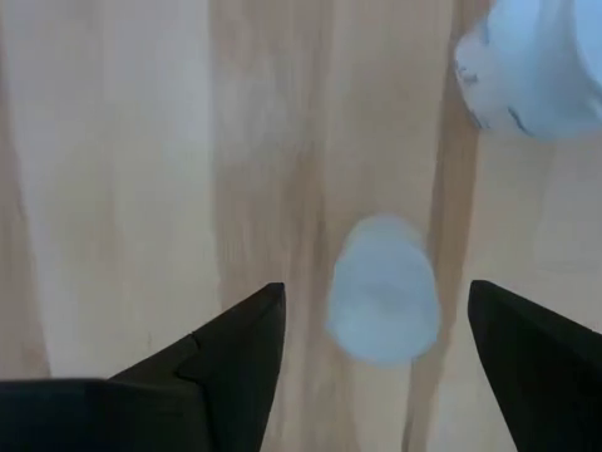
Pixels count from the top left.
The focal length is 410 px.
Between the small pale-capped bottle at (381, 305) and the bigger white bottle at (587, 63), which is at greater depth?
the small pale-capped bottle

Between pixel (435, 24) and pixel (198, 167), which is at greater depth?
pixel (198, 167)

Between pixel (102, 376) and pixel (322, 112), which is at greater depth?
pixel (102, 376)

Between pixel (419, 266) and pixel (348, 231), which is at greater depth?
pixel (348, 231)

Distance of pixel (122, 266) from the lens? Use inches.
7.5 in

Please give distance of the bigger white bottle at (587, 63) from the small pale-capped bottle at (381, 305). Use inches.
2.8 in

